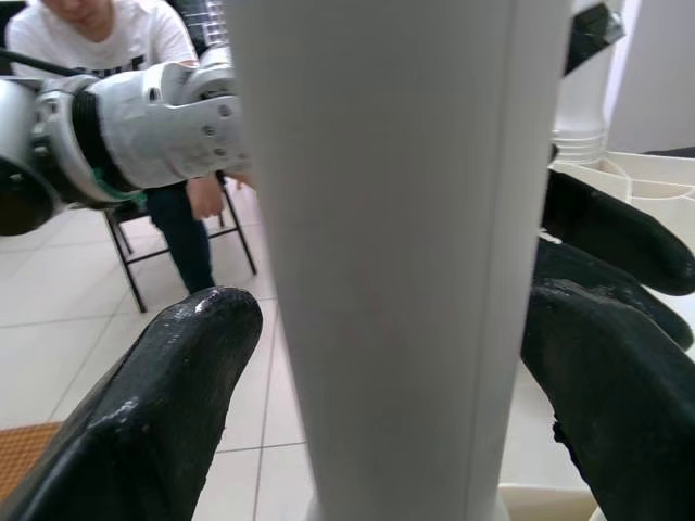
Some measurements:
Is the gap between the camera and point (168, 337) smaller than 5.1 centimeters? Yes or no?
No
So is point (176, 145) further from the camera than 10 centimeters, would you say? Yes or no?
Yes
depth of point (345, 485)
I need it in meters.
0.098 meters
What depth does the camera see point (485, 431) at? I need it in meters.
0.091 meters
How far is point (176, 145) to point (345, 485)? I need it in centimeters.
18.2 centimeters
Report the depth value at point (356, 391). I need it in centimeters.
8.1 centimeters
